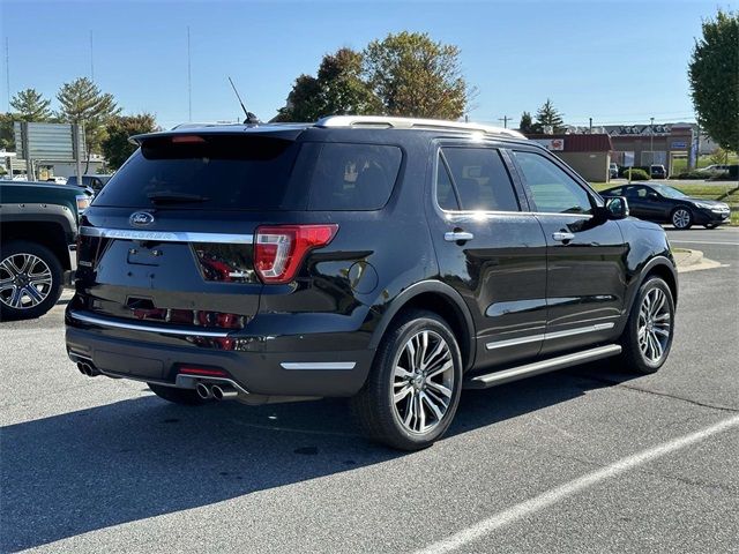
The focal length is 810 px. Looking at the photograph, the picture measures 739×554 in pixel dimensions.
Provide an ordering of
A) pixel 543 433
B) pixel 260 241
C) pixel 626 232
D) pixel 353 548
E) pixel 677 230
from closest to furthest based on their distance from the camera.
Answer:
pixel 353 548 < pixel 260 241 < pixel 543 433 < pixel 626 232 < pixel 677 230

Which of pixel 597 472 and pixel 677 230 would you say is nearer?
pixel 597 472

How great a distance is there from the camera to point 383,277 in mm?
4496

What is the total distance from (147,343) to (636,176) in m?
79.3

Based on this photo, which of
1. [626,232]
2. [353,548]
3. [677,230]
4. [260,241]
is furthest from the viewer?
[677,230]

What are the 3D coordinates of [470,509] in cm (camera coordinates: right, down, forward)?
(49, 113, 396)

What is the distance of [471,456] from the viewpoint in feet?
15.6

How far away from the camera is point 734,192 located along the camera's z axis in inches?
1761

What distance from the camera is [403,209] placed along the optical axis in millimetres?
4734

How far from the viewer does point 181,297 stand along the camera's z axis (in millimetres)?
4316

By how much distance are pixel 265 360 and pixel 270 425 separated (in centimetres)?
127

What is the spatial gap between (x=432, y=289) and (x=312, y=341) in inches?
34.2

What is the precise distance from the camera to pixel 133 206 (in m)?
4.69

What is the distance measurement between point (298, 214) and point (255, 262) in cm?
34

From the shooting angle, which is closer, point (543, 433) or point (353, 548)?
point (353, 548)

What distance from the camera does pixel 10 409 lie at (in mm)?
5590

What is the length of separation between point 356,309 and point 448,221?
3.19 feet

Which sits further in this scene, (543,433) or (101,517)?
(543,433)

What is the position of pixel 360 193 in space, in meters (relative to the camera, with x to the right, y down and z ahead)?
(-0.05, -0.47, 4.60)

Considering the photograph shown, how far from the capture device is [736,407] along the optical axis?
5.83m

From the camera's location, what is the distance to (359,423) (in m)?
4.69

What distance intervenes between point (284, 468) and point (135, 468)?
817 millimetres

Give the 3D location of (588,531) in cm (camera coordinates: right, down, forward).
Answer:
(100, 116, 372)
